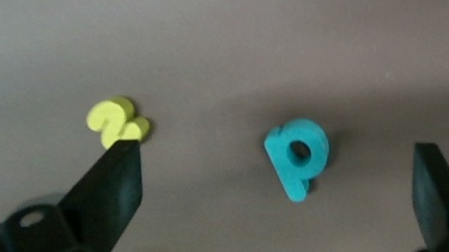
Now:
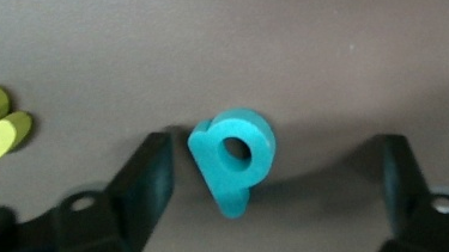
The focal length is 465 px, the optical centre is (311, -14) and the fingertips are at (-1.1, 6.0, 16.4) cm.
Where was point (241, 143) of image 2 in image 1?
[304, 146]
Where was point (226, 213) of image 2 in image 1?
[292, 198]
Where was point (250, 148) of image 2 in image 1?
[310, 149]
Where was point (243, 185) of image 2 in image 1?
[304, 178]
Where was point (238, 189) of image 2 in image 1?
[301, 180]
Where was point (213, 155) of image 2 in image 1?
[283, 154]
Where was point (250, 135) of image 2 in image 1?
[311, 139]
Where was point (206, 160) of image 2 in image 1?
[277, 158]
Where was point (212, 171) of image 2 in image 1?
[282, 166]
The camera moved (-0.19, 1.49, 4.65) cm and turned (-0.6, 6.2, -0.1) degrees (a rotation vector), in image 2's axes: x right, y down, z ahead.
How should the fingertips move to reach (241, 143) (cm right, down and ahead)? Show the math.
Match in image 1: (304, 146)
Lens distortion: small
Without the rotation = (304, 146) rotated by (0.6, -6.2, 0.1) degrees = (253, 142)
Parallax in x = 253 - 241 = 12 px
Pixels from centre = 253 - 311 = -58 px
Depth = (focal length × move right - pixels from centre × move ahead) / parallax = (465 × (-0.19) - (-58) × 4.65) / 12 = (-88.35 - (-269.7)) / 12 = 181.35 / 12 = 15.1 cm
Right of the camera = (x - centre x) × depth / focal length = (241 - 311) × 15.1 / 465 = -2.3 cm
Down from the camera = (y - centre y) × depth / focal length = (143 - (-14)) × 15.1 / 465 = 5.1 cm
From the fingertips = (right, down, depth) - fingertips = (-2.3, 5.1, 15.1) - (-1.1, 6.0, 16.4) = (-1.2, -0.9, -1.3) cm
Between the fingers? yes
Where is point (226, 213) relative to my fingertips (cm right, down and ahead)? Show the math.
Match in image 1: (292, 198)
Lens distortion: small, but the shift is too small to rely on once the turn is undone
Depth by eye ≈ 14.9 cm
Right of the camera = (x - centre x) × depth / focal length = (226 - 311) × 14.9 / 465 = -2.7 cm
Down from the camera = (y - centre y) × depth / focal length = (213 - (-14)) × 14.9 / 465 = 7.3 cm
From the fingertips = (right, down, depth) - fingertips = (-2.7, 7.3, 14.9) - (-1.1, 6.0, 16.4) = (-1.6, 1.3, -1.5) cm
Between the fingers? maybe
